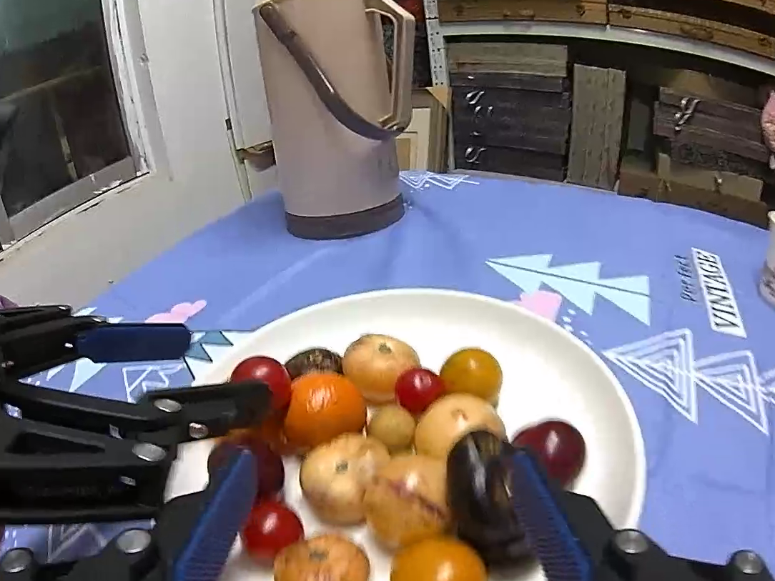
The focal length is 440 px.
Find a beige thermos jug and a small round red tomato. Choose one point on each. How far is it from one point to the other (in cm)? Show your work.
Beige thermos jug: pixel (338, 115), depth ≈ 41.6 cm
Small round red tomato: pixel (417, 386), depth ≈ 23.1 cm
Offset across the image ≈ 26.9 cm
Depth offset = 41.6 − 23.1 = 18.5 cm
Straight-line distance = √(offset across the image² + depth offset²) = √(26.9² + 18.5²) = 32.6 cm
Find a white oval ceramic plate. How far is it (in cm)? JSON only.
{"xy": [553, 376], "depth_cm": 25.6}
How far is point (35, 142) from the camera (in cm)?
94.7
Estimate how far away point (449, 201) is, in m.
0.557
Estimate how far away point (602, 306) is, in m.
0.343
